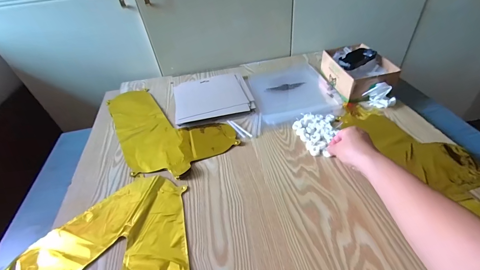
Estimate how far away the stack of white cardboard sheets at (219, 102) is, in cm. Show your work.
Edge pixels: (175, 106), (250, 91)
Actual size ≈ 22.0 cm
Size in pixels = √((250 − 175)² + (106 − 91)²) = 76 px
Focal length ≈ 240 px
Distance = focal length × actual size / size in pixels = 240 × 22.0 / 76 = 69.5 cm
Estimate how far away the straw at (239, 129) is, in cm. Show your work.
Edge pixels: (227, 120), (251, 137)
Actual size ≈ 7.1 cm
Size in pixels = √((251 − 227)² + (137 − 120)²) = 29 px
Distance = focal length × actual size / size in pixels = 240 × 7.1 / 29 = 58.8 cm
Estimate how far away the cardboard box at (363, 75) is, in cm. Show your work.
Edge pixels: (320, 71), (401, 71)
Actual size ≈ 22.2 cm
Size in pixels = 401 − 320 = 81 px
Distance = focal length × actual size / size in pixels = 240 × 22.2 / 81 = 65.8 cm
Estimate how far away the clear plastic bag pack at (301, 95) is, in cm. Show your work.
Edge pixels: (260, 112), (338, 94)
Actual size ≈ 23.2 cm
Size in pixels = √((338 − 260)² + (112 − 94)²) = 80 px
Distance = focal length × actual size / size in pixels = 240 × 23.2 / 80 = 69.6 cm
